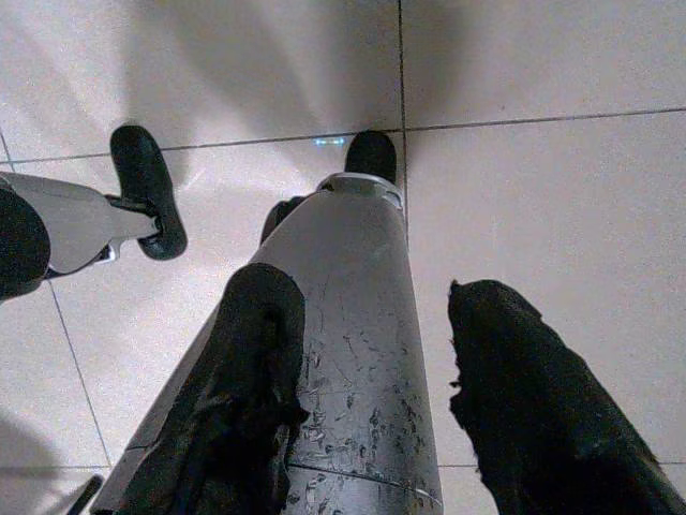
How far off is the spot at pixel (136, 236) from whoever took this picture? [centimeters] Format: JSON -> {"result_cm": 50.1}
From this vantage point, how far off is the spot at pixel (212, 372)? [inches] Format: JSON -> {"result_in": 2.6}
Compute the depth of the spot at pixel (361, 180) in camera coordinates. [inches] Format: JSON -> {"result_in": 11.1}
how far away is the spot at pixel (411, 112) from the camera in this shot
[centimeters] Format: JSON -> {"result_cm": 49.1}
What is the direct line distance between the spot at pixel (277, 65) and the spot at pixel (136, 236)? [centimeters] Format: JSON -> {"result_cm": 25.3}
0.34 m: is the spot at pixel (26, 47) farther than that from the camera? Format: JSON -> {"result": true}
